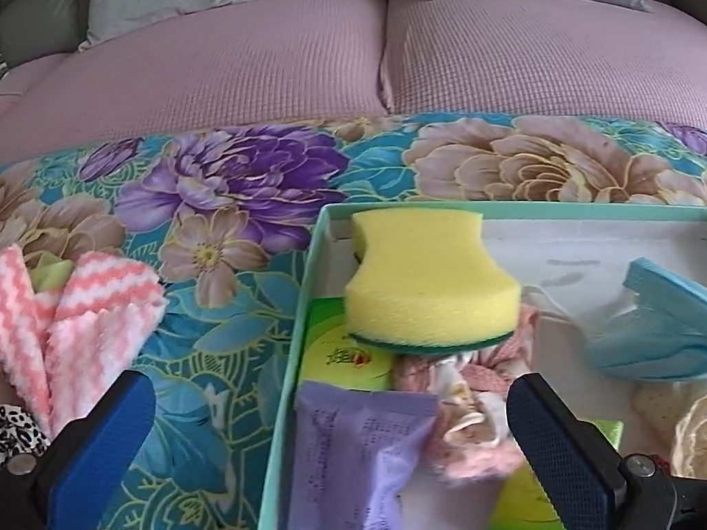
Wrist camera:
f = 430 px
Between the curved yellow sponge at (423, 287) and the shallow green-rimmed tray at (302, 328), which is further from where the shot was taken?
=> shallow green-rimmed tray
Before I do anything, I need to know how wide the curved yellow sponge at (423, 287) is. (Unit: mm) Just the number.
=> 74
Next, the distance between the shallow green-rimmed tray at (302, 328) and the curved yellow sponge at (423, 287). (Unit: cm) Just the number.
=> 7.0
